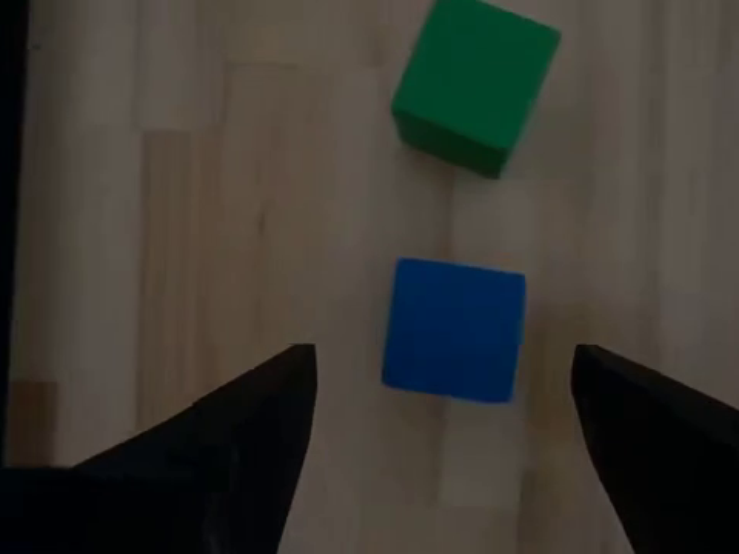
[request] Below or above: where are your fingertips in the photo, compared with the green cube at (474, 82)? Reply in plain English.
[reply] The fingertips appear below the green cube at (474, 82) in the photo.
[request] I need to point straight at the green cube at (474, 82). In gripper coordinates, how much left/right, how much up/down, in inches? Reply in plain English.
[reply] The in-plane displacement from the gripper axis to the green cube at (474, 82) amounts to 0.2 inches to the right and 2.3 inches up.
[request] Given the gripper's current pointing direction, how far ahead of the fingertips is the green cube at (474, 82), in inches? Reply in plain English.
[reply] The axial distance from the jaws to the green cube at (474, 82) is 0.9 inches.
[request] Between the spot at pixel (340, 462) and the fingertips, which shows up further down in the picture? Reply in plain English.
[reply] In the picture, the spot at pixel (340, 462) appears further down.
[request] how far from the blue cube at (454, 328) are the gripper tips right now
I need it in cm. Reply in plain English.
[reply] The distance from the fingertips to the blue cube at (454, 328) is 0.9 centimeters.
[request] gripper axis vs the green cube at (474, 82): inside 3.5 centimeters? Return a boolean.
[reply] false
